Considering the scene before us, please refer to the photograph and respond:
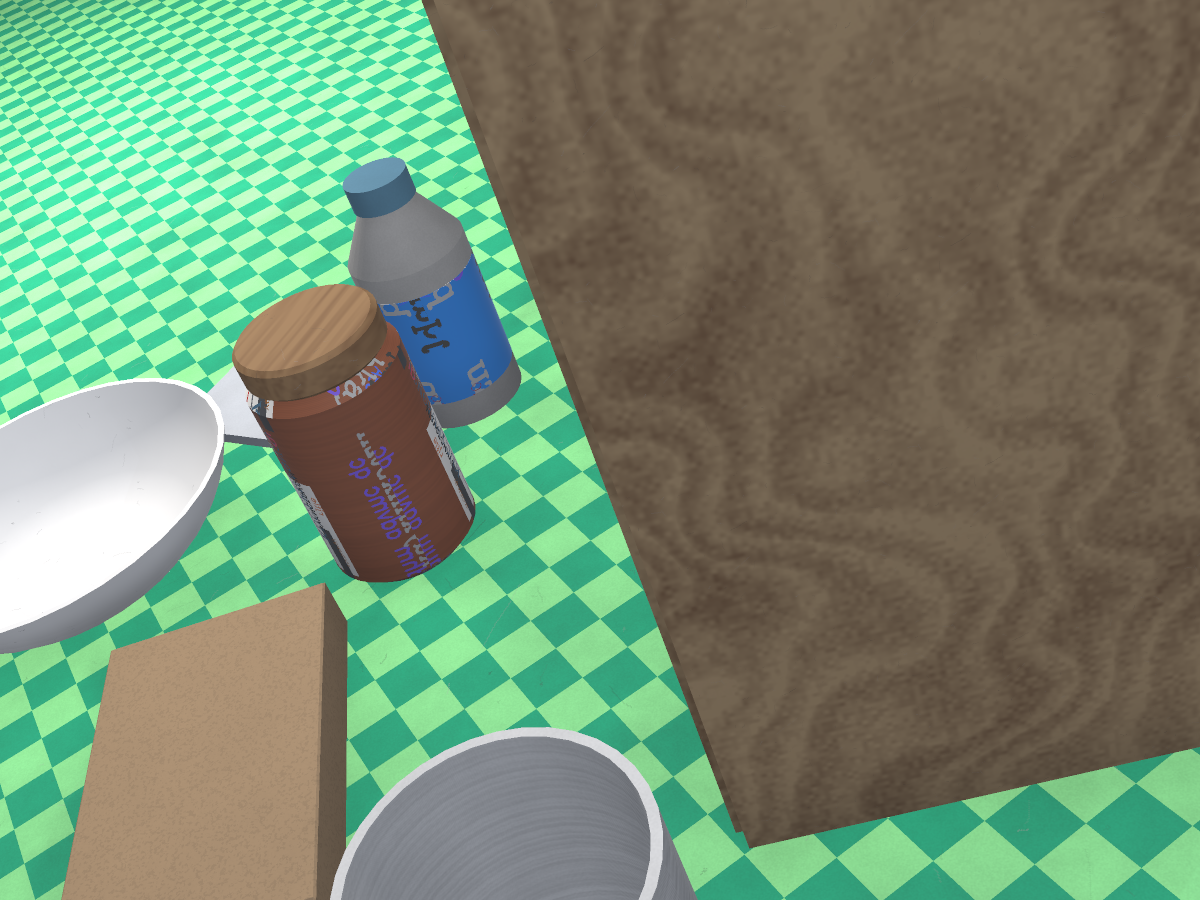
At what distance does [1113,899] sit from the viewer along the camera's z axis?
403mm

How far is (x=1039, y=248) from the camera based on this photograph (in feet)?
1.050

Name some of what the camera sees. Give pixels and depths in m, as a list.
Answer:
- bottle (430, 293): 0.634 m
- bowl (100, 502): 0.710 m

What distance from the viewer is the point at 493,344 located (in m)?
0.667

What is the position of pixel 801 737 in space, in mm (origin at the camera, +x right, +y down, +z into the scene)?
(60, 86, 419)

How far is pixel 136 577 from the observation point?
597mm

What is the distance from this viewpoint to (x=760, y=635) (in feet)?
1.284

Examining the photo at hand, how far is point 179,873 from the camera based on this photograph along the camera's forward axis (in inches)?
18.77

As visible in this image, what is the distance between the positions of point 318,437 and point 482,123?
274 mm

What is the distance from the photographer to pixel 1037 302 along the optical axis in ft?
1.079

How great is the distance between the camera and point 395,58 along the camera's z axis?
1088 mm

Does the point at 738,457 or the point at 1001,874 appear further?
the point at 1001,874

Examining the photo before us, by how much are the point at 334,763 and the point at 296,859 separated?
0.172 feet

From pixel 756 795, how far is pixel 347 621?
224 millimetres

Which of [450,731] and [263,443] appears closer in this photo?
[450,731]

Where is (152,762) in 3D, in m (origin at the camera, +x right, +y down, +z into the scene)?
(-0.167, 0.116, 0.522)

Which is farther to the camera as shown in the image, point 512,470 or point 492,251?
point 492,251

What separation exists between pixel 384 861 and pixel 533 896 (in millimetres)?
61
